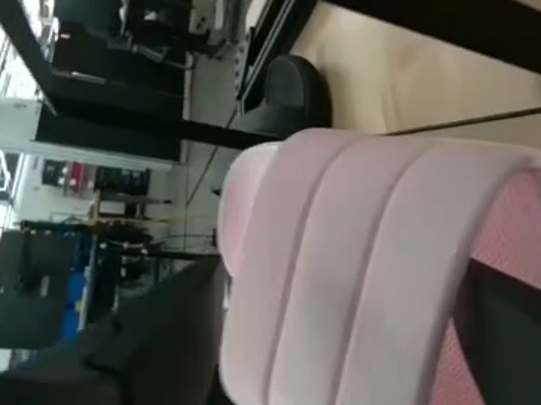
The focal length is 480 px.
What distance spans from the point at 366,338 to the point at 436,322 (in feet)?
0.057

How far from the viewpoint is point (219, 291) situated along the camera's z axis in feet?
0.324

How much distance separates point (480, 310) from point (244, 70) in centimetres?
48.6

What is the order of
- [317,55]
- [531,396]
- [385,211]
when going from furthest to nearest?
[317,55] → [385,211] → [531,396]

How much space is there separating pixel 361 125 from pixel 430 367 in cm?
23.7

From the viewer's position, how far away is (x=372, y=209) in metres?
0.107

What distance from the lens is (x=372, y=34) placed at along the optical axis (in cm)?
31.6

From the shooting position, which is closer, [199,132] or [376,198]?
[376,198]

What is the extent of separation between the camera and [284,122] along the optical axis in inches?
13.83

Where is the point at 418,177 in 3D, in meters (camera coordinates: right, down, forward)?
(0.032, -0.006, 0.103)

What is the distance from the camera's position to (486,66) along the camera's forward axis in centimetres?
21.3

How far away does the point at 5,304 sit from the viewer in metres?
2.834

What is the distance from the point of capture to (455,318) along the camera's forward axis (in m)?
0.099

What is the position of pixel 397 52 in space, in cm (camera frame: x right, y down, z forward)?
(7.7, -9.1, 28.6)

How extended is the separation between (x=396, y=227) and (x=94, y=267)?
3118 millimetres

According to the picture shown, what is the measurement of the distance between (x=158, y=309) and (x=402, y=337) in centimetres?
5.0

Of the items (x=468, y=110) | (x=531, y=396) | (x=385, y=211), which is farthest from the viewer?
(x=468, y=110)

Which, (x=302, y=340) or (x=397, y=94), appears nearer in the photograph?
(x=302, y=340)

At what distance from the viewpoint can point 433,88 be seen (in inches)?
9.77

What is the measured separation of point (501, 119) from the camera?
203 mm

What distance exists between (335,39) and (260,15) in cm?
18.8

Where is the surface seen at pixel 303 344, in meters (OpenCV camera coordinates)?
(0.008, 0.035, 0.118)
